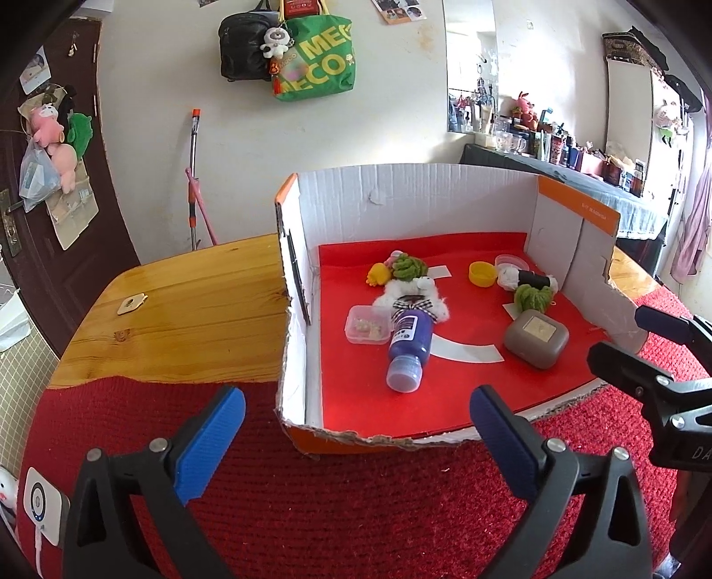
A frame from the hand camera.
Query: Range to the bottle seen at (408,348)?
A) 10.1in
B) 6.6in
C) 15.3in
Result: B)
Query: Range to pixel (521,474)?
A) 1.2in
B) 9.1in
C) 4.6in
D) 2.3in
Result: D)
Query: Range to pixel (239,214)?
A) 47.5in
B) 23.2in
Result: A)
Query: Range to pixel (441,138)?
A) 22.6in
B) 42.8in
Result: B)
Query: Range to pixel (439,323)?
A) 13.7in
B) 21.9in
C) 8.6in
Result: C)
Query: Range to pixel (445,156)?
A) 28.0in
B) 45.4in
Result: B)
